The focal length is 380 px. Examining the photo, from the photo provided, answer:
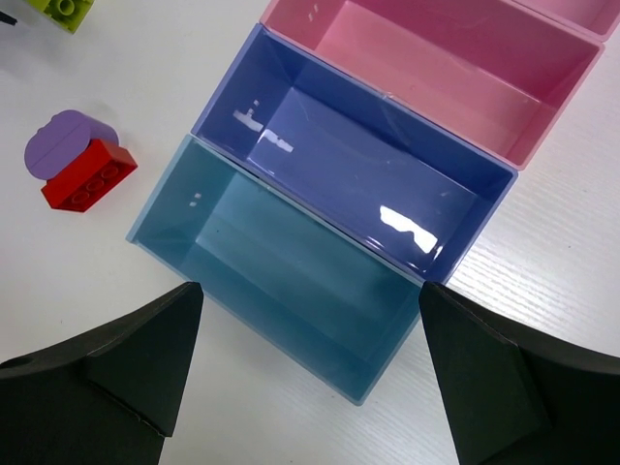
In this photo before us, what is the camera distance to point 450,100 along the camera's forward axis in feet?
0.864

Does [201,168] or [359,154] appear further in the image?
[359,154]

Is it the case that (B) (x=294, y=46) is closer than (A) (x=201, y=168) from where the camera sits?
Yes

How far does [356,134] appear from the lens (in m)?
0.274

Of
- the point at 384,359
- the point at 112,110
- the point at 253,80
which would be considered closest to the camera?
the point at 384,359

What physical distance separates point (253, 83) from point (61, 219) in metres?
0.209

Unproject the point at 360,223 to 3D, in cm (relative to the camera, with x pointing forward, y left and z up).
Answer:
(27.1, -3.1, 1.0)

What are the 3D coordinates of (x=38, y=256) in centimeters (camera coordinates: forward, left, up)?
(32.2, 23.8, -1.6)

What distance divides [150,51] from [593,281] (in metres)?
0.370

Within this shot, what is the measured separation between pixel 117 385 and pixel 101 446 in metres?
0.012

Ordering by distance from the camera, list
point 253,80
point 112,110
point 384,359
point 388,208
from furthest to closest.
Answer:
point 112,110
point 388,208
point 253,80
point 384,359

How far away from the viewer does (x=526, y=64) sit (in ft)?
0.750

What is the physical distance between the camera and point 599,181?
247 mm

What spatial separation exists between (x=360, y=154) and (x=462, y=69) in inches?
3.57

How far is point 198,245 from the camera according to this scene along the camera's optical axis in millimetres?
290

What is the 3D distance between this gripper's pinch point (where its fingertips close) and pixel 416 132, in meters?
0.124

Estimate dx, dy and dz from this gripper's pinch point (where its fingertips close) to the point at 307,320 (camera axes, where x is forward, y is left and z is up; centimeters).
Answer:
(12.5, 0.4, -3.8)

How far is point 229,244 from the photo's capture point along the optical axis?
0.947ft

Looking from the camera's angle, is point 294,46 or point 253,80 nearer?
point 294,46

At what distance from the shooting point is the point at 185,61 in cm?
30.3

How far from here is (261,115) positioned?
10.67 inches

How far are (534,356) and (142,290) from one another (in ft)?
0.958

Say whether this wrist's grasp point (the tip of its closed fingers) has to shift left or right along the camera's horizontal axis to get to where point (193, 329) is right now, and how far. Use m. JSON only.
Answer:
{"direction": "left", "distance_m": 0.042}

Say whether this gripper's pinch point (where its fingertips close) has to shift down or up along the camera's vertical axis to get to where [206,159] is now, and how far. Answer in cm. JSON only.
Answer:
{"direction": "up", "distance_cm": 7.1}

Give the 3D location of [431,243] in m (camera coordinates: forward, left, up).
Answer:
(0.262, -0.079, -0.004)

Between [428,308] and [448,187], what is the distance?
0.142 meters

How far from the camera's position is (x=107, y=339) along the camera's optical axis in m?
0.089
